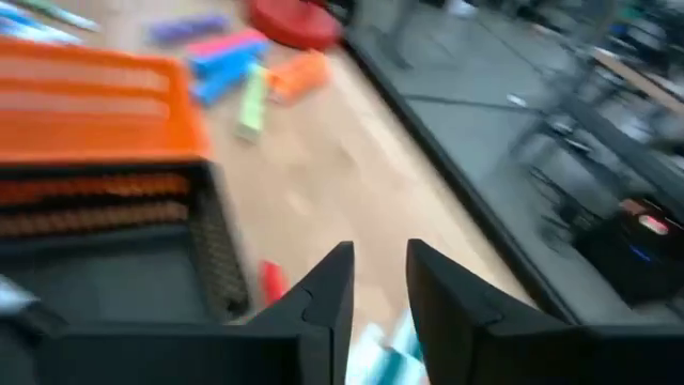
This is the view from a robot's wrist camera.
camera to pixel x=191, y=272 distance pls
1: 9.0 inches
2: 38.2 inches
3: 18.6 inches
1: 9.0 inches
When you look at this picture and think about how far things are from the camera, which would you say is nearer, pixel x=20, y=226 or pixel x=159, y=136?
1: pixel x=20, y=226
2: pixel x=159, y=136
1: pixel x=20, y=226
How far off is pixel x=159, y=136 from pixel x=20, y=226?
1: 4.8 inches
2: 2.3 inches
1: 4.8 inches
